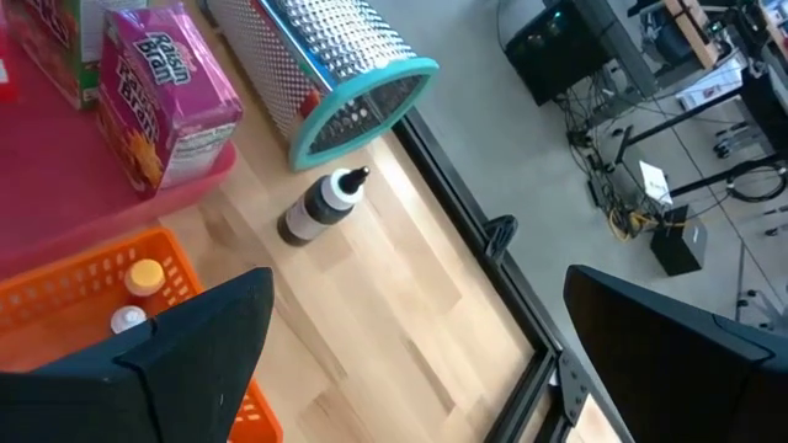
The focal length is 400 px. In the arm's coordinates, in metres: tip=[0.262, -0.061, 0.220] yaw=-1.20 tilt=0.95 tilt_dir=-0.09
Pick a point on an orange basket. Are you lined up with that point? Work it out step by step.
Orange basket: pixel (74, 295)
Going straight down, the gripper lands at: (237, 364)
Offset right in the picture ~ -0.106 m
Offset up in the picture ~ 0.031 m
Picture right, in the arm's axes = (cos(yaw), sin(yaw)) = (cos(-1.20), sin(-1.20)) = (0.362, -0.932)
Picture up, in the arm's axes = (-sin(yaw), cos(yaw)) = (0.932, 0.362)
Move = offset right * picture right + offset up * picture up = -0.106 * (0.362, -0.932) + 0.031 * (0.932, 0.362) = (-0.009, 0.110) m
Target = tip + move = (0.262, -0.061) + (-0.009, 0.110) = (0.253, 0.049) m
Length of the move = sqrt((-0.009)**2 + 0.110**2) = 0.110 m
Lined up (within 0.02 m)? 0.110 >= 0.02, so no
